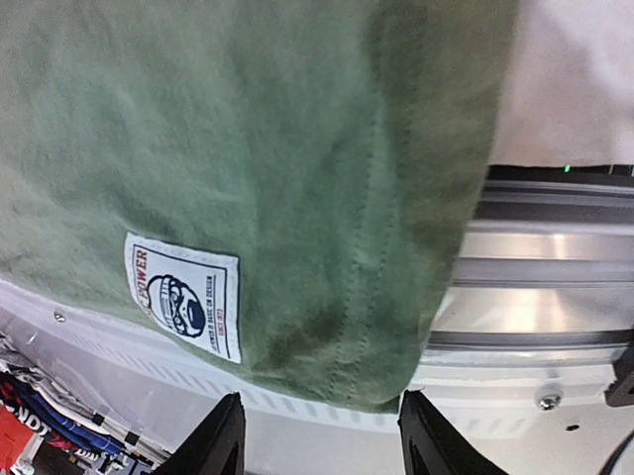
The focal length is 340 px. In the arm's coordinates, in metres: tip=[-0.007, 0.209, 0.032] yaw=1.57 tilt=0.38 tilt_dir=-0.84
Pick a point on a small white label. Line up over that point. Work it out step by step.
Small white label: at (185, 287)
Spot straight below the gripper: (327, 394)
Gap right in the image ≈ -0.044 m
Gap up in the image ≈ 0.032 m
Image right, in the arm's axes = (cos(yaw), sin(yaw)) = (cos(1.57), sin(1.57)) = (0.001, 1.000)
Image up, in the arm's axes = (-sin(yaw), cos(yaw)) = (-1.000, 0.001)
Move = gap right × image right + gap up × image up = -0.044 × (0.001, 1.000) + 0.032 × (-1.000, 0.001) = (-0.032, -0.044) m
New position = tip + move = (-0.007, 0.209) + (-0.032, -0.044) = (-0.039, 0.165) m
Length of the move = √((-0.032)² + (-0.044)²) = 0.054 m
Lined up before the move (within 0.02 m)? 0.054 ≥ 0.02, so no
